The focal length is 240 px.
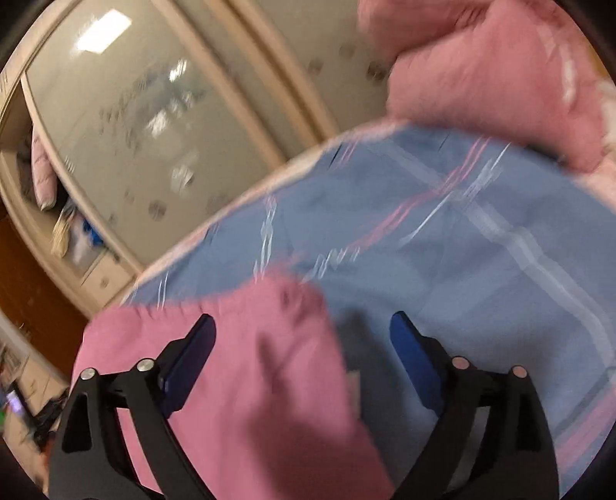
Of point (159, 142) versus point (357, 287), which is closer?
point (357, 287)

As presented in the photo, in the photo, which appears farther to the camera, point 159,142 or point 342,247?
point 159,142

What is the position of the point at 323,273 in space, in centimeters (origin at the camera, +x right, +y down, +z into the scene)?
(2.4, 2.8, 30.1)

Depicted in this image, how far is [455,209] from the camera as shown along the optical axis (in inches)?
10.07

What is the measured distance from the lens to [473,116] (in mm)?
285

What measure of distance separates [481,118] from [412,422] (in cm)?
43.7

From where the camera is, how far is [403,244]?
26.8cm

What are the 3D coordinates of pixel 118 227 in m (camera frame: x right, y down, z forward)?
(-0.805, -0.105, 0.787)

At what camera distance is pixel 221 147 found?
744 mm

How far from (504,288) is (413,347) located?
0.493 feet

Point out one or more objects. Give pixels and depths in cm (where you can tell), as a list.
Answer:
- bed (442, 246): 23.2 cm
- pink garment (250, 369)

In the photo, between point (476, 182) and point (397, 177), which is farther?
point (397, 177)

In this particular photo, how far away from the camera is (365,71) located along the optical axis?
26.40 inches

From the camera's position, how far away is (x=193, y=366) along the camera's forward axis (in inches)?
3.34

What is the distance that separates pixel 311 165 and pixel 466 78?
0.48 metres

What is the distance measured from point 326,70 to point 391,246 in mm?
735

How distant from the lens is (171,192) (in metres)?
0.78

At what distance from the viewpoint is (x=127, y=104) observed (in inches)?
22.04
